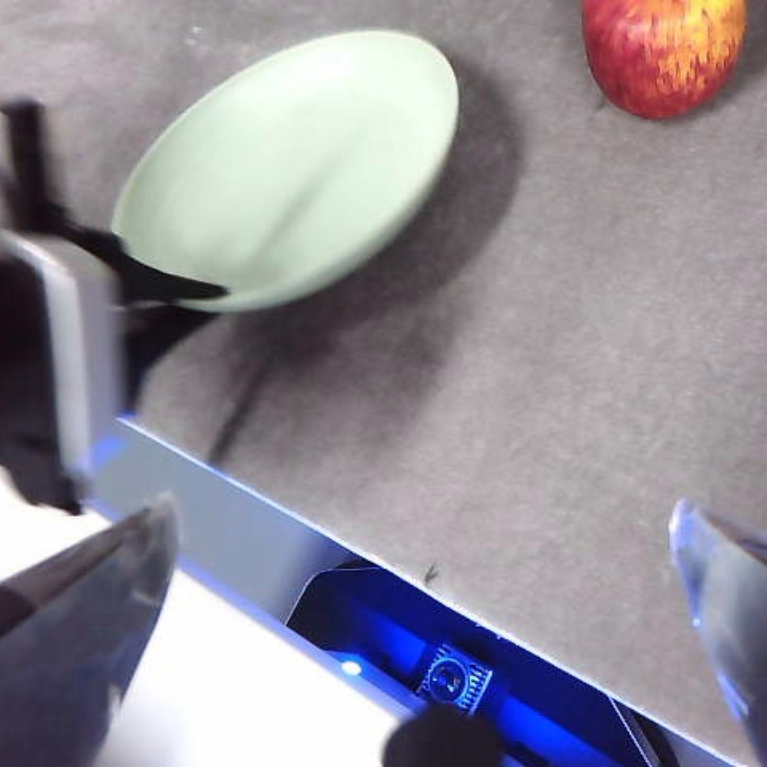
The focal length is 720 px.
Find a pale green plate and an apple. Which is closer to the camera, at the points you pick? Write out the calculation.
Pale green plate: pixel (307, 160), depth: about 41.5 cm
Apple: pixel (662, 55), depth: about 30.9 cm
Compare the depths: 30.9 < 41.5
Closer to the camera: apple
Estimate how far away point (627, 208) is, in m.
0.351
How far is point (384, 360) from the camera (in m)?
0.373
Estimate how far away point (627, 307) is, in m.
0.337
